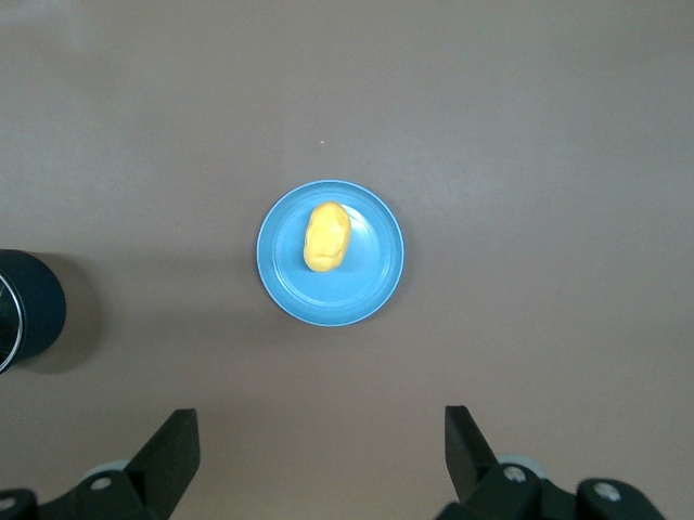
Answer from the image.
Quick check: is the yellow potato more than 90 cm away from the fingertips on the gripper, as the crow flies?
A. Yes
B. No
B. No
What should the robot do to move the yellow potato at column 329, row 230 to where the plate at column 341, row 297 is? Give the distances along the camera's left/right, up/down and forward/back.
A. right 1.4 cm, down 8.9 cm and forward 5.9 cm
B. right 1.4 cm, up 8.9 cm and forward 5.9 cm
A. right 1.4 cm, down 8.9 cm and forward 5.9 cm
